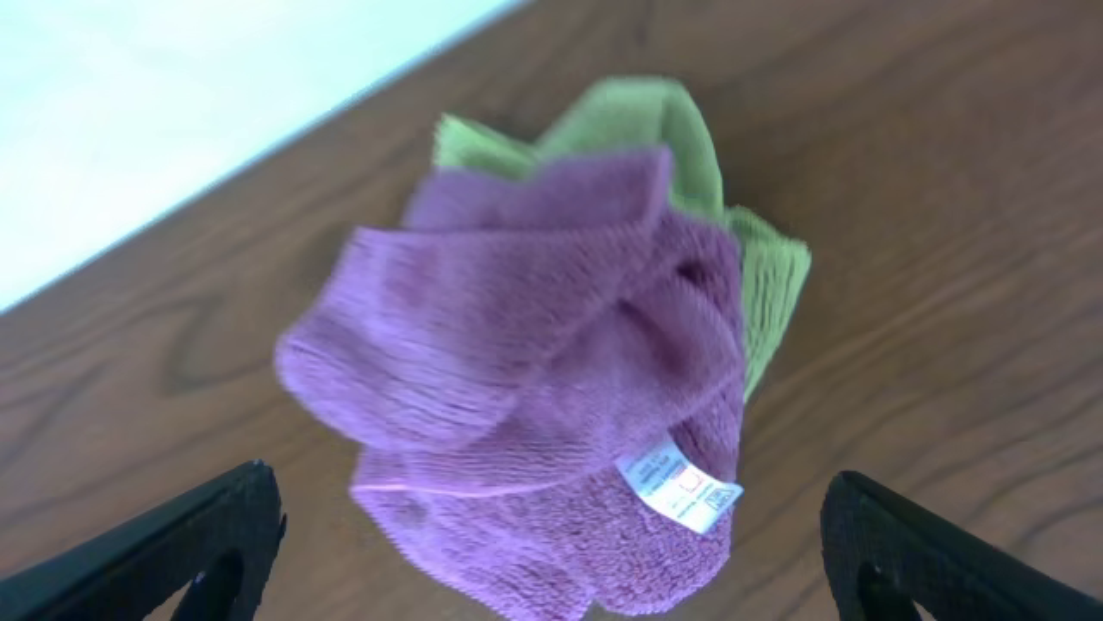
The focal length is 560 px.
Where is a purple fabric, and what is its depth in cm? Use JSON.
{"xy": [514, 338], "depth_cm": 17.2}
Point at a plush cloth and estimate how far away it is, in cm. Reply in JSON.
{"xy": [638, 111], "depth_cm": 21.4}
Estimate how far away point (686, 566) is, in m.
0.17
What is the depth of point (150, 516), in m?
0.07
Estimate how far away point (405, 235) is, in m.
0.20
